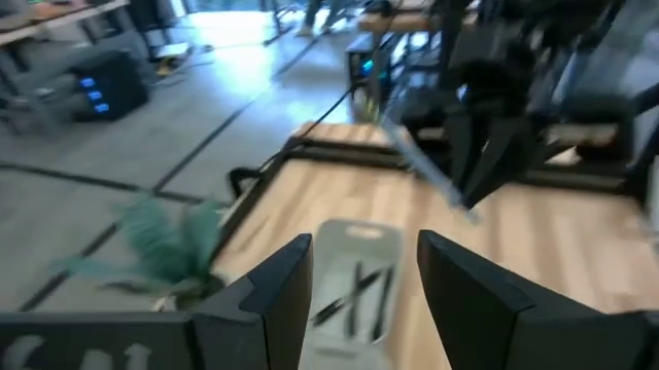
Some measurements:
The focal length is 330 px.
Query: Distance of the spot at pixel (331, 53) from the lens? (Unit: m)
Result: 3.671 meters
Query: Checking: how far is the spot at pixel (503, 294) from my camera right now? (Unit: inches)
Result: 2.5 inches
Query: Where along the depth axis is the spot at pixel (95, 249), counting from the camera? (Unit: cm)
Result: 175.0 centimeters
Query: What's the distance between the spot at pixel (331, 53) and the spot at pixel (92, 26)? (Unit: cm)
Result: 220.9 centimeters
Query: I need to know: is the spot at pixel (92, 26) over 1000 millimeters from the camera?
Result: Yes
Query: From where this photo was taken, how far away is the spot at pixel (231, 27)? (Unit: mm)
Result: 4567 millimeters
